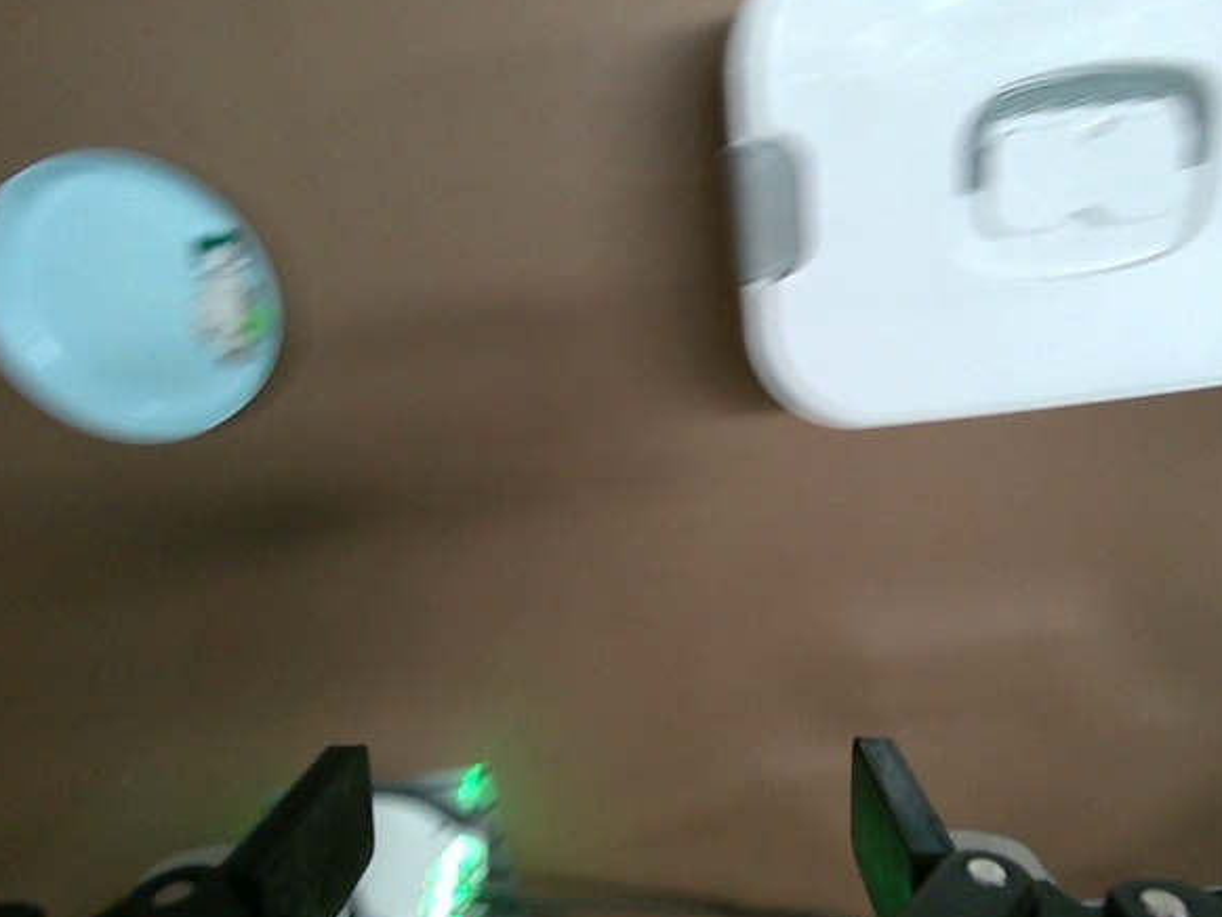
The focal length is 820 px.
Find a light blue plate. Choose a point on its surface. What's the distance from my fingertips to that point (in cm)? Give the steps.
Where the fingertips would meet: at (616, 760), depth ≈ 16.4 cm
Light blue plate: at (135, 301), depth ≈ 54.0 cm
Forward = object depth - fingertip depth = 54.0 - 16.4 = 37.6 cm
Right of the fingertips ≈ -34.5 cm
Down from the fingertips ≈ -16.3 cm
Straight-line distance = √(forward² + right² + down²) = √(37.6² + (-34.5)² + (-16.3)²) = 53.6 cm
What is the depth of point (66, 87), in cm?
49.3
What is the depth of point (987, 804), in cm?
74.9
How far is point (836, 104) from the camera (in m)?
0.377
